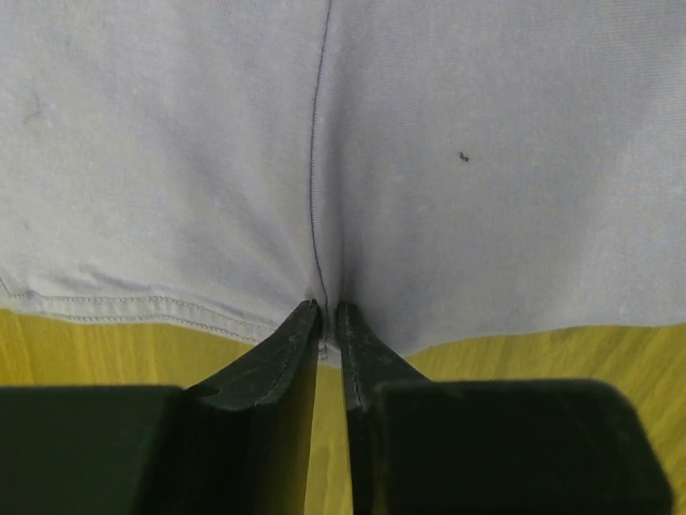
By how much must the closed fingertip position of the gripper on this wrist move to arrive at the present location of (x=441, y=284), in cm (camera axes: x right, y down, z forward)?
(3.7, -0.9, -1.0)

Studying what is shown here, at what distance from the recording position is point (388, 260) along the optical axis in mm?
139

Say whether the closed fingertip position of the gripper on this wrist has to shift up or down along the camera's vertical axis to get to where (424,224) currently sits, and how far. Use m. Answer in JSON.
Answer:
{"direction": "up", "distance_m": 0.028}

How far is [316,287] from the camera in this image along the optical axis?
0.15 meters

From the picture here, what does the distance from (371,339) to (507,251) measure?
5.6cm

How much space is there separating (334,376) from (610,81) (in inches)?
5.17

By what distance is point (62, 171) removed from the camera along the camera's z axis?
0.470 feet

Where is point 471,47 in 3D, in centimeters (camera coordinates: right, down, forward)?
(3.2, -5.5, 10.6)

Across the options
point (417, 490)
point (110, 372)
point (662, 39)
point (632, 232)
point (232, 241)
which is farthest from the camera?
point (110, 372)

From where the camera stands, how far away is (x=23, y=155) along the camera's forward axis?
14.2 centimetres

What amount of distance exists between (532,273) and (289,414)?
0.09 m

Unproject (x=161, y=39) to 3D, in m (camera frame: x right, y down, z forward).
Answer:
(-0.052, -0.064, 0.118)

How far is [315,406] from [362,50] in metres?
0.14

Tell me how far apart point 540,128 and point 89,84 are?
133mm

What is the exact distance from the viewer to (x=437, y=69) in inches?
4.32

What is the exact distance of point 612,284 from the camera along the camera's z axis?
12.7cm

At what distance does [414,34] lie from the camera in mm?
107

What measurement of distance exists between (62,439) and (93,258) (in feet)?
0.49

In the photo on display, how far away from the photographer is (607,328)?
135 mm

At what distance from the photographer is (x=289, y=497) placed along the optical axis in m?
0.08

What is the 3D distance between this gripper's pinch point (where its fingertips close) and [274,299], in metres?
0.02

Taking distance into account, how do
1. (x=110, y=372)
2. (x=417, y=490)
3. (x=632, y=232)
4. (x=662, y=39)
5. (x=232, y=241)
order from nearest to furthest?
1. (x=417, y=490)
2. (x=662, y=39)
3. (x=632, y=232)
4. (x=232, y=241)
5. (x=110, y=372)

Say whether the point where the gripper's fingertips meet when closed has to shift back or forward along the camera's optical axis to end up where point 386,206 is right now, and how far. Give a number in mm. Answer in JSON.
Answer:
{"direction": "back", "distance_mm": 18}

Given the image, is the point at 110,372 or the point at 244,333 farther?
the point at 110,372

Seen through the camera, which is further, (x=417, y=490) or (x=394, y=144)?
(x=394, y=144)

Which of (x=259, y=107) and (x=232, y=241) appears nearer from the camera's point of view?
(x=259, y=107)

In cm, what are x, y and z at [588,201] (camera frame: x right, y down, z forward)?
(6.9, -1.8, 11.8)
